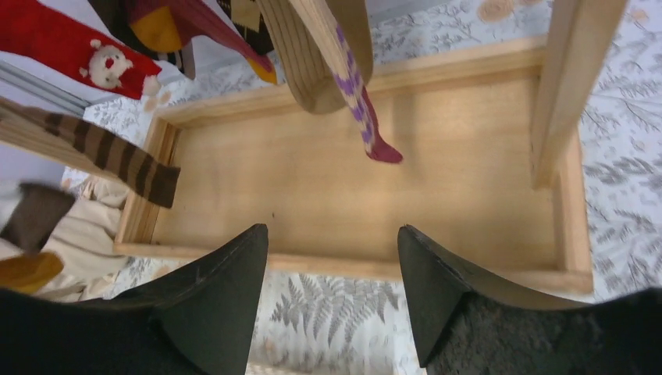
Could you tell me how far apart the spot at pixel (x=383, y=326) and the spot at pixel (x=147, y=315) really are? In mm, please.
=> 322 millimetres.
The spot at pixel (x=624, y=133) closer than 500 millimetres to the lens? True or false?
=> True.
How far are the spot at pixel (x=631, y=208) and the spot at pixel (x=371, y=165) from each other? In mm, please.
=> 244 millimetres.
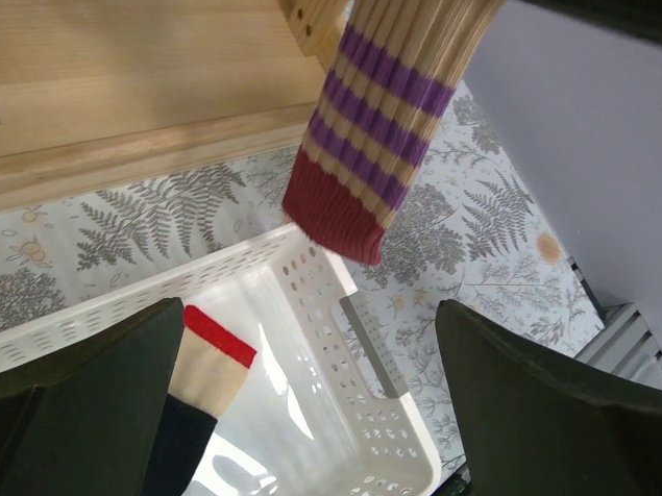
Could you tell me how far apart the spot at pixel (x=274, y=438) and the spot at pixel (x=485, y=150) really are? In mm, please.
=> 438 millimetres.
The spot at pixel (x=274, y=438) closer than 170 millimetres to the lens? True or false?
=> False.
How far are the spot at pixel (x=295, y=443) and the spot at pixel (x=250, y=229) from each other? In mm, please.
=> 182 millimetres.
